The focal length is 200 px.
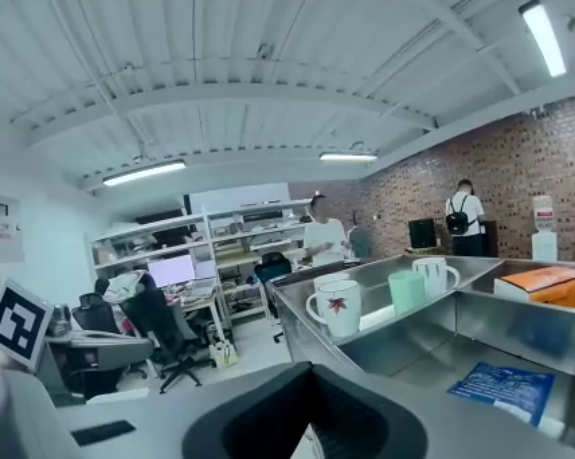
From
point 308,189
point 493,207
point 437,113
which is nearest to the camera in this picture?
point 493,207

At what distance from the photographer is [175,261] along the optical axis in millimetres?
2603

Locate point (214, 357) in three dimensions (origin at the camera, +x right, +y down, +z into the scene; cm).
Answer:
(-80.5, 131.0, 183.3)

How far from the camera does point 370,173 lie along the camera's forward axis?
4521 mm

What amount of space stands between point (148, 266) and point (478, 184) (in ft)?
15.925

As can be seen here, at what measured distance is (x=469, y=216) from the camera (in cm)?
196.2

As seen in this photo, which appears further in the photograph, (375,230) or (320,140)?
(375,230)

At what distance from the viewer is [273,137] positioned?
3.261 meters

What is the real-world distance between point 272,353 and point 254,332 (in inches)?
27.88

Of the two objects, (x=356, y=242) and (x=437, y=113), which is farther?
(x=356, y=242)

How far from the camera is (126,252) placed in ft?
10.566

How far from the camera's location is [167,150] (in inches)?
114.72

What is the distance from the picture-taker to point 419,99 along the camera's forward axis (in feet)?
7.728

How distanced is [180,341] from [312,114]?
10.278 feet

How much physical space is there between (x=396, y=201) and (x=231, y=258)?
11.167ft

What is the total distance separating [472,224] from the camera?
195.6cm

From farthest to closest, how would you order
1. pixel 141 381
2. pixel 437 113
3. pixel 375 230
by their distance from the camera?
pixel 375 230, pixel 437 113, pixel 141 381

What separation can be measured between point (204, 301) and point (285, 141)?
2809 millimetres

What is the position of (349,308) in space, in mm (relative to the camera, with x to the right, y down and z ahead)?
(109, 138, 328)

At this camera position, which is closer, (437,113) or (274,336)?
(274,336)

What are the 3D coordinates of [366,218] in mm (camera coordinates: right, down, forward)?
(1970, -326, 4920)

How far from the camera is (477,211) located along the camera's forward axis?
1.948 m

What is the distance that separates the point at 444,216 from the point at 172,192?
189.70 inches
